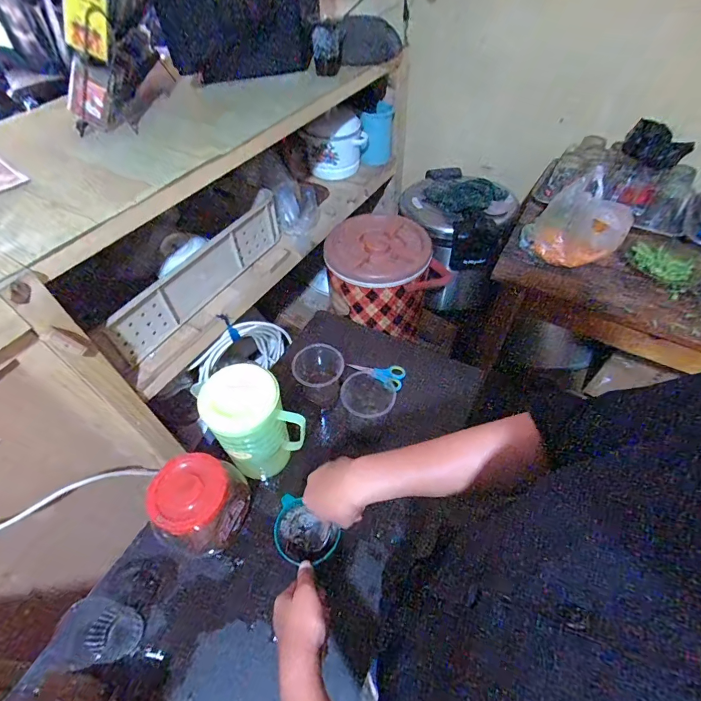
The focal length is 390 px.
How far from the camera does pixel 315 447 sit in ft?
2.417

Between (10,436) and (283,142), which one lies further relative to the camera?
(283,142)

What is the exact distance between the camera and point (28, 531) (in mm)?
819

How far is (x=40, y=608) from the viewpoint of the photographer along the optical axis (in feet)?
2.663

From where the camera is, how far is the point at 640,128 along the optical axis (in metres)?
1.097

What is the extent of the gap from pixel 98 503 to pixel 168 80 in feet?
3.553

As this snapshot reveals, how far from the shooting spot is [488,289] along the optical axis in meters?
1.010

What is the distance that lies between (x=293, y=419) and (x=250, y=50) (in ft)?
3.299

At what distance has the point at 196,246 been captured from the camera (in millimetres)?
936

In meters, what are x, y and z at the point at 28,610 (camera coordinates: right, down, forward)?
(-0.657, 0.531, 0.798)

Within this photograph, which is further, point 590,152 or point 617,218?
point 590,152

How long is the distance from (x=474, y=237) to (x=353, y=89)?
55.3 cm

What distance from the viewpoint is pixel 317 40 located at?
0.993 metres

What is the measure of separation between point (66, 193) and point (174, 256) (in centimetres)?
24.1

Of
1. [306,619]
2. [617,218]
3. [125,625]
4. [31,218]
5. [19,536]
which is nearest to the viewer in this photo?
[306,619]

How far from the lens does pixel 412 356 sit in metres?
1.108

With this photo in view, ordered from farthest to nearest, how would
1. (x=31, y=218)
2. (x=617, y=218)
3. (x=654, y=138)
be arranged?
(x=654, y=138)
(x=617, y=218)
(x=31, y=218)

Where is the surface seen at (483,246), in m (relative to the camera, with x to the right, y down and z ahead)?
(0.395, -0.308, 1.164)

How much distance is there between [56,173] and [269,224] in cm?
46.9

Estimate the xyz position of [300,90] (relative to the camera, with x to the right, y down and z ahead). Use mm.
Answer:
(-142, -739, 1111)

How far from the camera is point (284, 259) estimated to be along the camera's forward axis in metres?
1.118

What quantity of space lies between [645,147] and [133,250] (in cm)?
133.4
